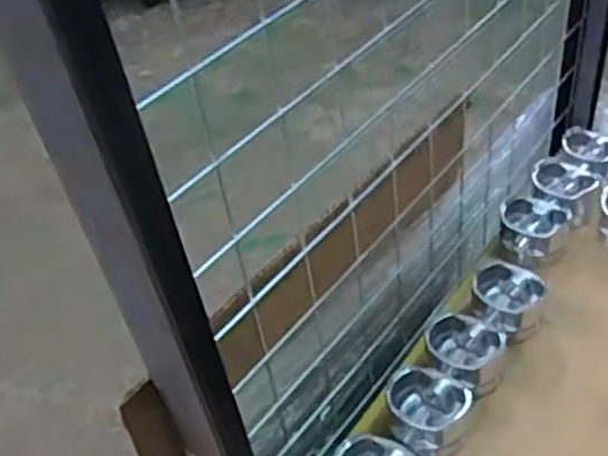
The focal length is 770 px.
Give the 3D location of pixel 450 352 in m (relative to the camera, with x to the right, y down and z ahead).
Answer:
(0.141, 0.120, 0.724)

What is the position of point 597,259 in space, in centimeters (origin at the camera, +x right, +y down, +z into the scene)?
(32.4, 3.5, 82.4)

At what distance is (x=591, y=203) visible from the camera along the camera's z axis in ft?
2.86

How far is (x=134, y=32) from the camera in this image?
6.252 ft

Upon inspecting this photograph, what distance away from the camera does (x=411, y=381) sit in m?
0.71

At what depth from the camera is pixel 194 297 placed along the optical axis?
435 millimetres

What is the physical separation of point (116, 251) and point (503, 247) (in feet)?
1.79

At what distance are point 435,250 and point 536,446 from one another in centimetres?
22.4

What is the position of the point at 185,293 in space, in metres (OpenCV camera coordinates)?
(-0.063, 0.037, 0.427)

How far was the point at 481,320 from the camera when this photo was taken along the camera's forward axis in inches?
29.02

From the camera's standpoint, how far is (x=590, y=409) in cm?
67.3

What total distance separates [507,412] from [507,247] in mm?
213

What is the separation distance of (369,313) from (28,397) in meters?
0.66

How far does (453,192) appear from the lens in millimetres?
777

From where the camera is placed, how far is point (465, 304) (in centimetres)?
77.5

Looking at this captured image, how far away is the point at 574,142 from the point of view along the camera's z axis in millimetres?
953

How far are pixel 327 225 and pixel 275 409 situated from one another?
6.05 inches
